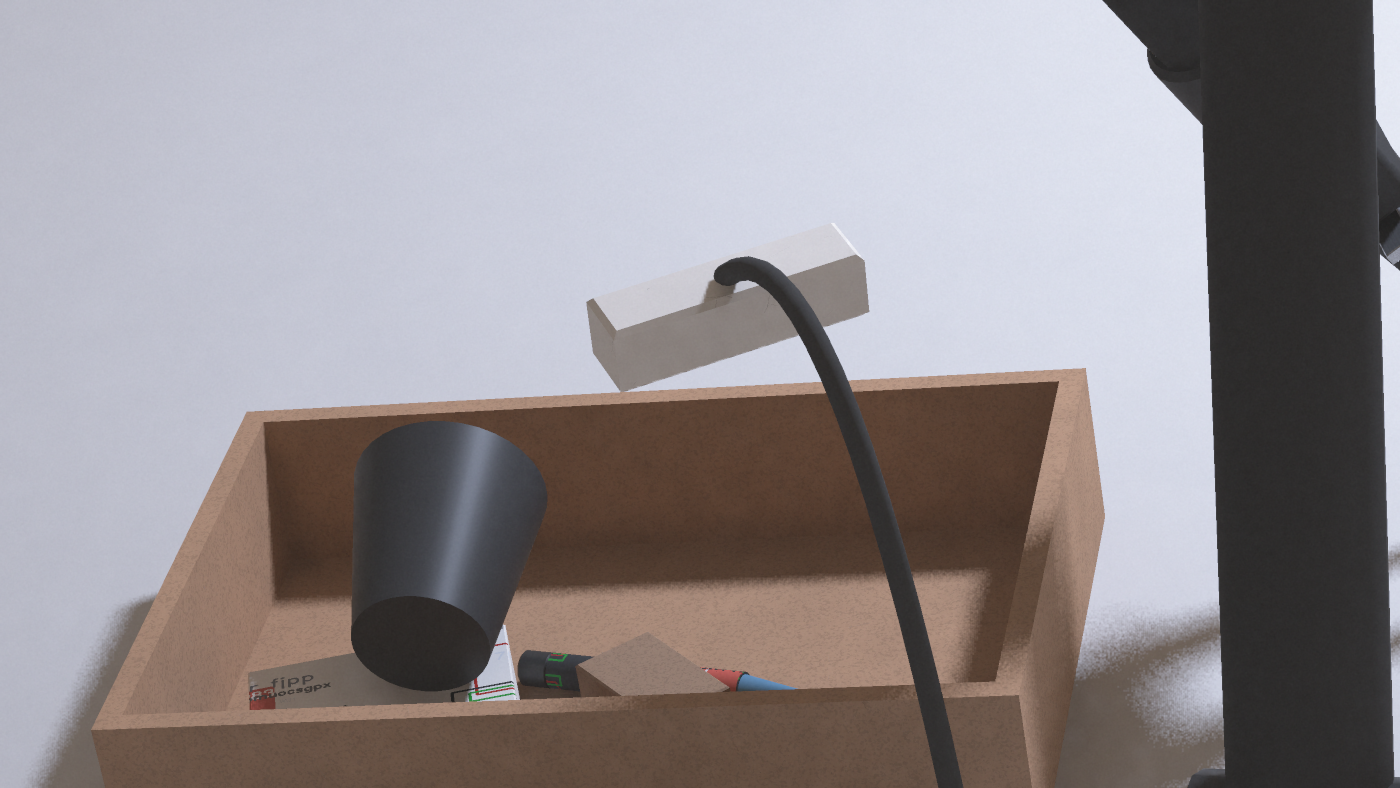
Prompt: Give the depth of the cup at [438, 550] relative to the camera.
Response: 2.06 metres

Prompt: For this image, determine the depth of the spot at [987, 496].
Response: 2.20 metres

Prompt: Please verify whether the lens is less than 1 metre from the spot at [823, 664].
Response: no

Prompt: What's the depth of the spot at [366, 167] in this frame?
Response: 2.64 metres

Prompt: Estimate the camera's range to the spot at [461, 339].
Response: 2.45 metres

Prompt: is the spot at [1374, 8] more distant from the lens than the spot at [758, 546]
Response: yes

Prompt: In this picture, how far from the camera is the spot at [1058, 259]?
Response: 2.43 metres

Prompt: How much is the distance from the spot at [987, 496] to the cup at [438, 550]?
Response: 0.27 metres

